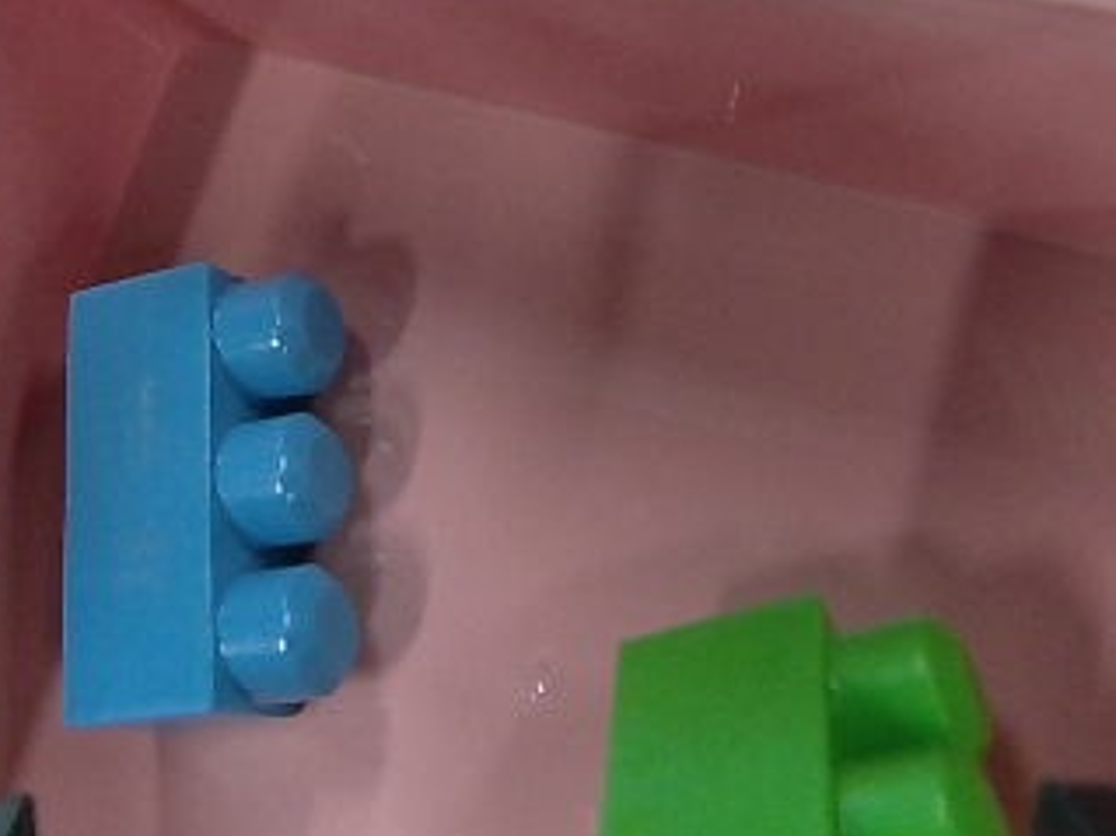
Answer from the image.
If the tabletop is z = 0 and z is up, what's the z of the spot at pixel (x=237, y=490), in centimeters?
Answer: About 3 centimetres.
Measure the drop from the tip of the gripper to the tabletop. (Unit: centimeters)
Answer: About 16 centimetres.
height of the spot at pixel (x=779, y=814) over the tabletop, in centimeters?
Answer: About 7 centimetres.
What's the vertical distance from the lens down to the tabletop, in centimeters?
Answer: About 32 centimetres.
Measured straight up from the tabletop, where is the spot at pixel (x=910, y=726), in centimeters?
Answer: About 6 centimetres.
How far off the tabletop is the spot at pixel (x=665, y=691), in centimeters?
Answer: About 6 centimetres.
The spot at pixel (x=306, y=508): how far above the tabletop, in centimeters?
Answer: About 3 centimetres.
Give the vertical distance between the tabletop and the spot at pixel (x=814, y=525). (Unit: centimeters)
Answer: About 0 centimetres.
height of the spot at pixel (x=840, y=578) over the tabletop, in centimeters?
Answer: About 0 centimetres.
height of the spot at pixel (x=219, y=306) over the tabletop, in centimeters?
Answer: About 3 centimetres.
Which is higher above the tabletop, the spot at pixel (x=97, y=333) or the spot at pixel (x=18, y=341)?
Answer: The spot at pixel (x=97, y=333).
